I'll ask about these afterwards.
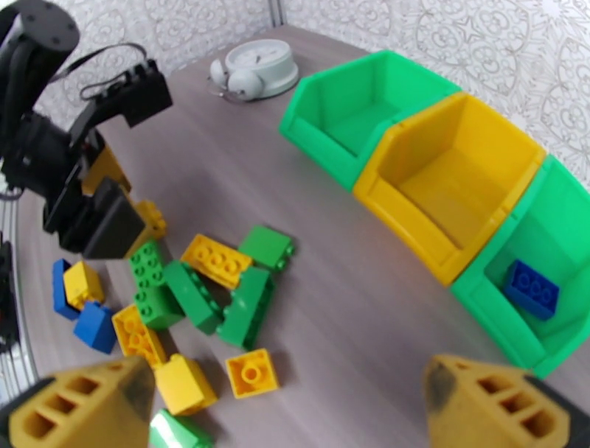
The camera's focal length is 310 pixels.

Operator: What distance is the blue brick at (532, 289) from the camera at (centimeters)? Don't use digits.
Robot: Twenty-one centimetres.
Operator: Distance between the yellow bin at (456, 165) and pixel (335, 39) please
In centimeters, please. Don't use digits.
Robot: Thirty-nine centimetres.
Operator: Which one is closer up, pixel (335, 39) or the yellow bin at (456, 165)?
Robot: The yellow bin at (456, 165).
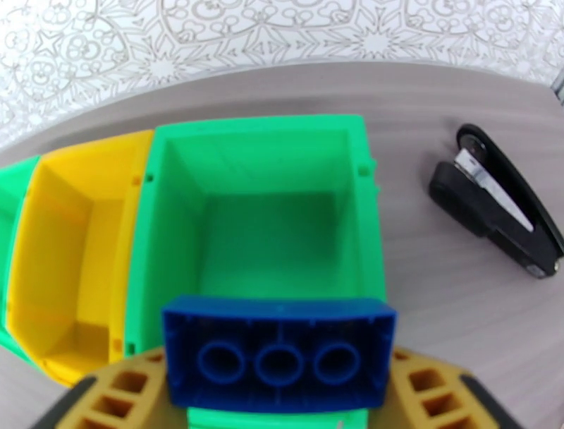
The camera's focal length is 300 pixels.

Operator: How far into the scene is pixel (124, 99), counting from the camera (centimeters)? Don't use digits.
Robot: Twenty-nine centimetres.
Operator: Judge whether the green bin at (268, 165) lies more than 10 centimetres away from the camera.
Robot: Yes.
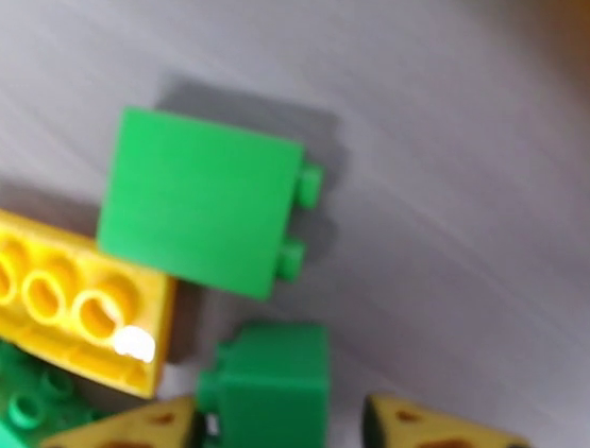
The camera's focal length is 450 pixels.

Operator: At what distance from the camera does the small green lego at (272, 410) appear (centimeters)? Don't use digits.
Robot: Seven centimetres.
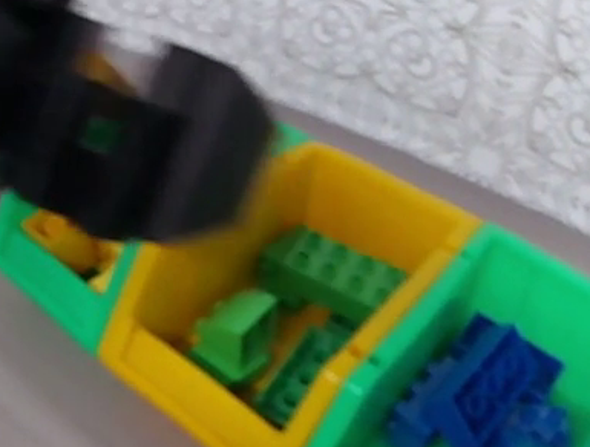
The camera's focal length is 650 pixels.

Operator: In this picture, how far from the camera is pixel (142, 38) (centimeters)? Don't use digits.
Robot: Sixty-nine centimetres.
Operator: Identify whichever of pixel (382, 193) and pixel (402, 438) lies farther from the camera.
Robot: Pixel (382, 193).
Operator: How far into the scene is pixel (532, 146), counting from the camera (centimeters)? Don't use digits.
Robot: Fifty centimetres.
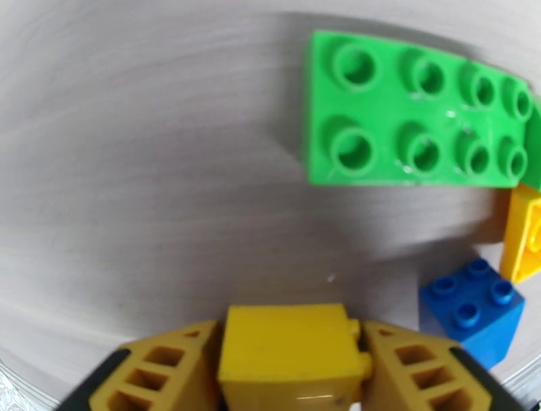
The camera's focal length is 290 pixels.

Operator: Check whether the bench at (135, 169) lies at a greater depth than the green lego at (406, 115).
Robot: Yes.
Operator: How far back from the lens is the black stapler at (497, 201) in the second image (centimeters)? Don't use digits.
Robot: Eighteen centimetres.
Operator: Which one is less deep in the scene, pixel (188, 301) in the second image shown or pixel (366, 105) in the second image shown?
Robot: Pixel (188, 301) in the second image shown.
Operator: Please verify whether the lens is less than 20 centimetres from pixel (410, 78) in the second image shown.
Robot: No.
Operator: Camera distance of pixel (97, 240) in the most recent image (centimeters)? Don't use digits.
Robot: Eight centimetres.
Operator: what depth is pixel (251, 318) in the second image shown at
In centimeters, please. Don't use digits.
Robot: Seven centimetres.
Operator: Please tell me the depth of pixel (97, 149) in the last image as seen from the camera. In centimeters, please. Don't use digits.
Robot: Seven centimetres.
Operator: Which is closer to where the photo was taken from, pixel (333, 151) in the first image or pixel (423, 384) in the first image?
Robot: Pixel (423, 384) in the first image.
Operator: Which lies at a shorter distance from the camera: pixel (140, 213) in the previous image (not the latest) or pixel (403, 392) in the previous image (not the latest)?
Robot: Pixel (140, 213) in the previous image (not the latest).
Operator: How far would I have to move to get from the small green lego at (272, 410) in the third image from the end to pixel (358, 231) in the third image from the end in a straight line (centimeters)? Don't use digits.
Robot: Four centimetres.
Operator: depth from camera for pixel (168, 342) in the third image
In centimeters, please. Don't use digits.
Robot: Eleven centimetres.
